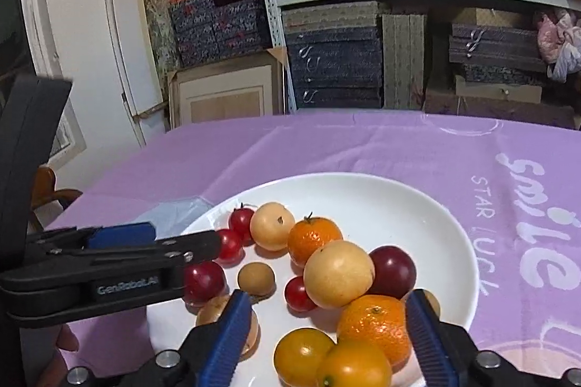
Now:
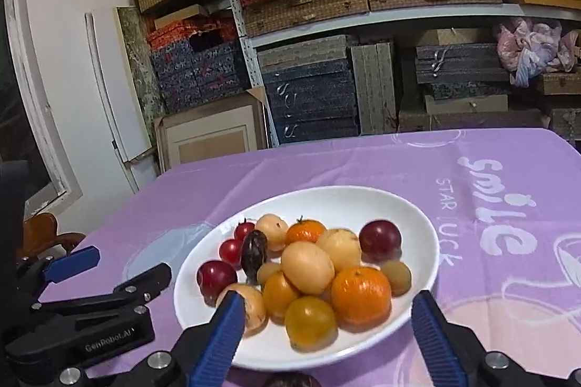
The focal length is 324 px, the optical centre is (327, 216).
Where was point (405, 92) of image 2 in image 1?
[434, 69]
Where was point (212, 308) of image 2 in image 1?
[193, 314]
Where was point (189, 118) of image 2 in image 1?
[204, 74]
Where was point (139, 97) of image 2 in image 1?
[153, 49]
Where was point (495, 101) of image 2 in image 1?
[529, 92]
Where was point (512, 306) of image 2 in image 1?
[550, 358]
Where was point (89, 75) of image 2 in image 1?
[102, 25]
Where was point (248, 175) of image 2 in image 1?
[257, 143]
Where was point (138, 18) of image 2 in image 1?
out of view
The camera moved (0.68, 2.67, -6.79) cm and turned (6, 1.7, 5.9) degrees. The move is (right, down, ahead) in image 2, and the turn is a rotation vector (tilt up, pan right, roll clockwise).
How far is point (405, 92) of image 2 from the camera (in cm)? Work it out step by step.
Same point in image 1: (434, 69)
Lens distortion: too large to triangulate
Estimated depth ≈ 135.8 cm
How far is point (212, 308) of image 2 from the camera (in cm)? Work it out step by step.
Same point in image 1: (193, 314)
Lens distortion: too large to triangulate
Estimated depth ≈ 29.8 cm
